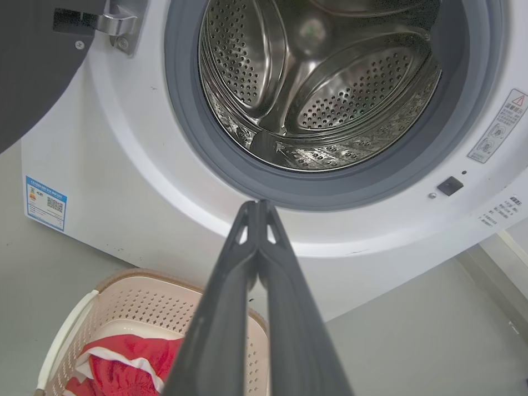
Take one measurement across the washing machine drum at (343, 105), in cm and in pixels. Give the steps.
Physical span ≈ 33.9 cm
Edge pixels: (173, 105), (479, 105)
Span in pixels = 479 - 173 = 306 px
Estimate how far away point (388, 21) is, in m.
0.563
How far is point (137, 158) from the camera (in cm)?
37.5
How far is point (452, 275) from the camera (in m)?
1.249
